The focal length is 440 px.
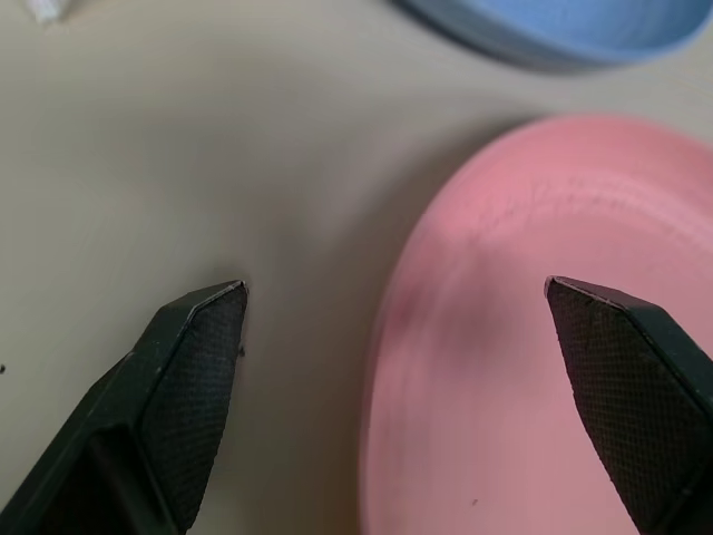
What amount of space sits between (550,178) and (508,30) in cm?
4.9

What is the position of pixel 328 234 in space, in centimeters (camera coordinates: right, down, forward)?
(-0.6, -0.9, 11.7)

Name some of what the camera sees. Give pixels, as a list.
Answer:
- pink plate (525, 336)

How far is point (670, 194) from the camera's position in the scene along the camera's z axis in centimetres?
16.3

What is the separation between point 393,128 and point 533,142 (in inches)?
1.69

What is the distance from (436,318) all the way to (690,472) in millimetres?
63

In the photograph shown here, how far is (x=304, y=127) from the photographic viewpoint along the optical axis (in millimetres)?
124

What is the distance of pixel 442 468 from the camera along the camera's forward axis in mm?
106

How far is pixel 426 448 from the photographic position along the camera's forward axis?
106 millimetres

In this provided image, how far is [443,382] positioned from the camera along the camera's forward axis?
11.3cm

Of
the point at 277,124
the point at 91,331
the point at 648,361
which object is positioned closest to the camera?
the point at 648,361

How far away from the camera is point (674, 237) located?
16.5cm

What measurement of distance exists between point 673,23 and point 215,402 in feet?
0.71

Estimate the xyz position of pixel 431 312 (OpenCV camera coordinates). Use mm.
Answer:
(22, 12, 117)

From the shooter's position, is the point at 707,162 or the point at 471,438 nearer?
the point at 471,438

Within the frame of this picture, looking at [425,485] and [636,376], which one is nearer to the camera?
[636,376]

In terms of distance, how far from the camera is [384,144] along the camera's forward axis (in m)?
0.13

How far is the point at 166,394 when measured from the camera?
0.06 m
